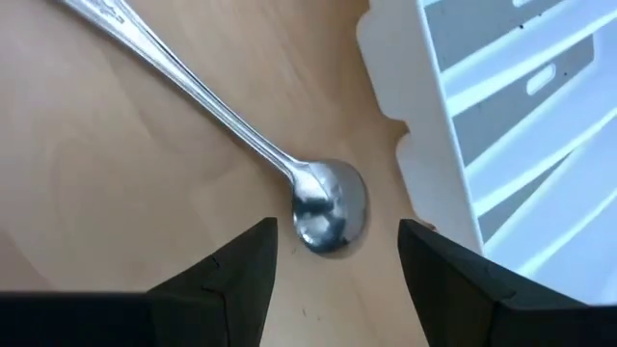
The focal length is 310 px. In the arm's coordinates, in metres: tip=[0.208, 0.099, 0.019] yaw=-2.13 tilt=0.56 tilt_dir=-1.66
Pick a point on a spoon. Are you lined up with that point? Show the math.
Spoon: pixel (329, 201)
Spot straight below the gripper: (304, 212)
Gap right in the picture ≈ 0.012 m
Gap up in the picture ≈ 0.004 m
Picture right, in the arm's axes = (cos(yaw), sin(yaw)) = (cos(-2.13), sin(-2.13)) = (-0.531, -0.848)
Picture up, in the arm's axes = (-sin(yaw), cos(yaw)) = (0.848, -0.531)
Move = gap right * picture right + gap up * picture up = 0.012 * (-0.531, -0.848) + 0.004 * (0.848, -0.531) = (-0.003, -0.012) m
Target = tip + move = (0.208, 0.099) + (-0.003, -0.012) = (0.205, 0.087) m
Length of the move = sqrt((-0.003)^2 + (-0.012)^2) = 0.012 m
Lined up (within 0.02 m)? 0.012 < 0.02, so yes
